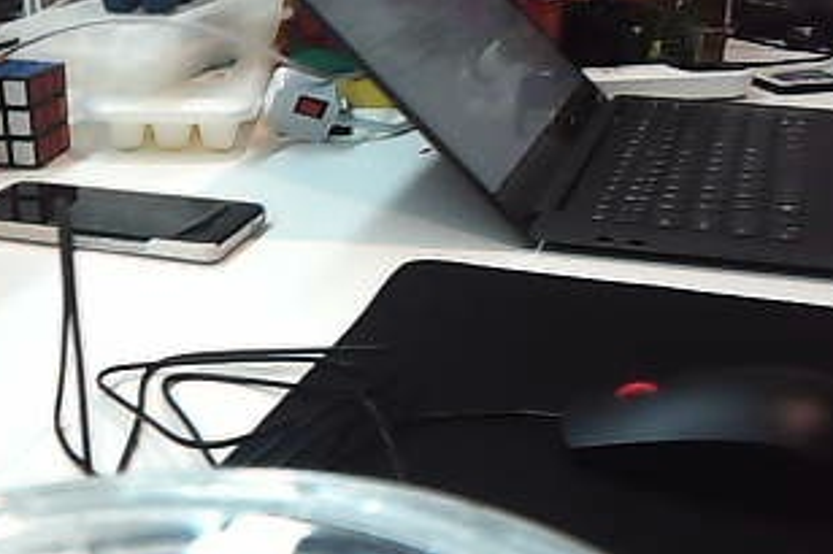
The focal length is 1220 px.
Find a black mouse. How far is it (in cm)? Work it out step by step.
Pixel: (785, 436)
Edge pixels: (732, 498), (744, 369)
Apparent size = √((744 − 732)² + (498 − 369)²) = 130 px
True size ≈ 4.5 cm
Depth = focal length × true size / apparent size = 1220 × 4.5 / 130 = 42.2 cm
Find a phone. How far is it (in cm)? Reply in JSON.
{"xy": [185, 228], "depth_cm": 65.5}
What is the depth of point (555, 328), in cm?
53.1
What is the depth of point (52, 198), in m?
0.705
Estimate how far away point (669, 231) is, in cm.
61.9
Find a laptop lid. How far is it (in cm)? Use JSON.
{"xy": [469, 66], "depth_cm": 73.0}
